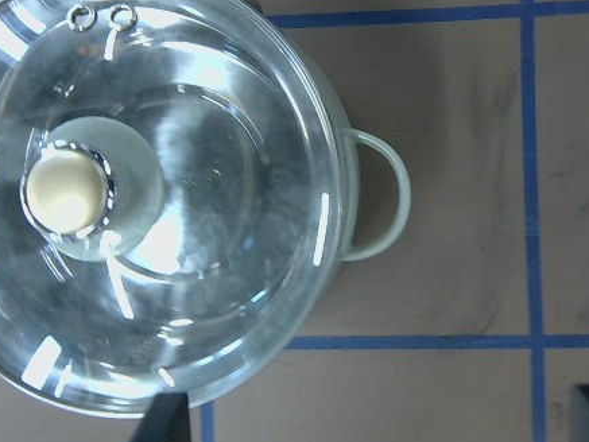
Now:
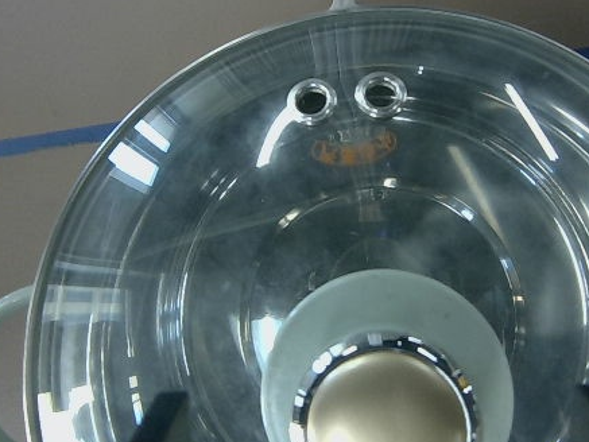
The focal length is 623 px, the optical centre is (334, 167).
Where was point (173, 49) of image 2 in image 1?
out of view
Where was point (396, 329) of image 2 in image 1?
[82, 141]
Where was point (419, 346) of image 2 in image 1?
[87, 149]
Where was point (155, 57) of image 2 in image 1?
out of view
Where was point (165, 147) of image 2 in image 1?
[7, 39]
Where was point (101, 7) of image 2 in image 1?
out of view
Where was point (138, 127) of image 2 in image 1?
out of view
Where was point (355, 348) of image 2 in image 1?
[54, 146]
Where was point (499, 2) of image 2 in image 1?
out of view
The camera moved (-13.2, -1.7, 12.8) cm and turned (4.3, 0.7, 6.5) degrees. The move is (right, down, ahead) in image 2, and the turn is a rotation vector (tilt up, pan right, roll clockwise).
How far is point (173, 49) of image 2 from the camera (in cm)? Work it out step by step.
Same point in image 1: out of view, so can't triangulate
Depth by eye ≈ 34.9 cm
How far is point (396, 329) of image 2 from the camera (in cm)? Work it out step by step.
Same point in image 1: (82, 141)
Lens distortion: small
With the camera's turn undone = (82, 141) rotated by (-4.3, -0.7, -6.5) degrees = (74, 217)
Parallax in x = 74 − 396 = -322 px
Pixels from centre = 74 − 334 = -260 px
Depth = (focal length × move right − pixels from centre × move ahead) ÷ parallax = (623 × (-13.2) − (-260) × 12.8) ÷ (-322) = (-8223.6 − (-3328)) ÷ (-322) = -4895.6 ÷ (-322) = 15.2 cm
